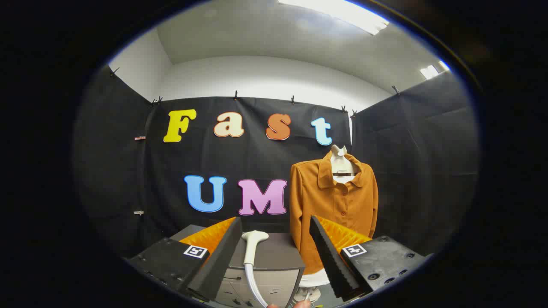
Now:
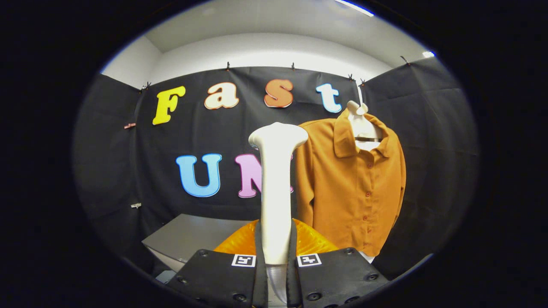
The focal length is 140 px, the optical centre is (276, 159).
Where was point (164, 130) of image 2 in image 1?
[176, 150]
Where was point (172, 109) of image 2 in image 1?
[183, 131]
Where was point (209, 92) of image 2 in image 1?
[219, 120]
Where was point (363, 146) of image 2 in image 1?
[339, 180]
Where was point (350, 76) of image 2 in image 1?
[343, 108]
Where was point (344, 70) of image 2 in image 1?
[338, 102]
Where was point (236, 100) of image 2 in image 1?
[242, 130]
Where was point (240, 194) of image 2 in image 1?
[240, 212]
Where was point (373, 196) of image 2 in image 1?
[347, 215]
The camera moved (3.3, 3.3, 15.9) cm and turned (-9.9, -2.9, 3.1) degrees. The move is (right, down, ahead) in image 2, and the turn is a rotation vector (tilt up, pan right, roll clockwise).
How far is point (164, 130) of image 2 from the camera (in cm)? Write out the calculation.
Match in image 1: (176, 150)
Lens distortion: too large to triangulate
Depth ~ 71.2 cm
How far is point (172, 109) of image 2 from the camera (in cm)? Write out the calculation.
Match in image 1: (183, 131)
Lens distortion: too large to triangulate
Depth ~ 71.3 cm
